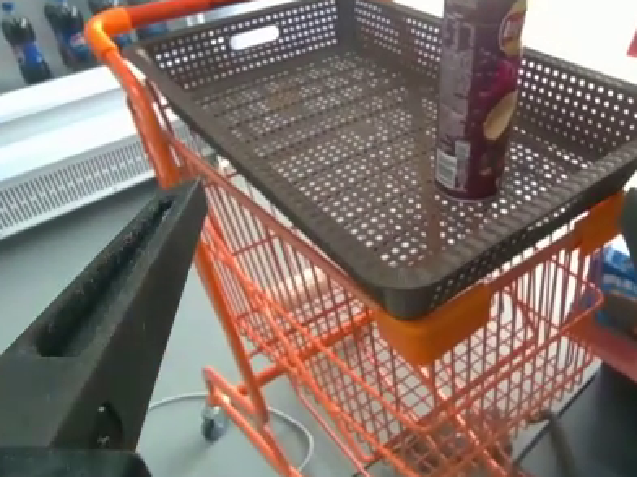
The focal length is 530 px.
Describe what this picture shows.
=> A tall dark purple can stands in a brown plastic tray on top of an orange wire shopping cart, with a black gripper part at the left and some bottles in the background.
Estimate depth: the point at (x=597, y=172). In millimetres, please.
=> About 387 mm
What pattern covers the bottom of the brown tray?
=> A grid of small holes
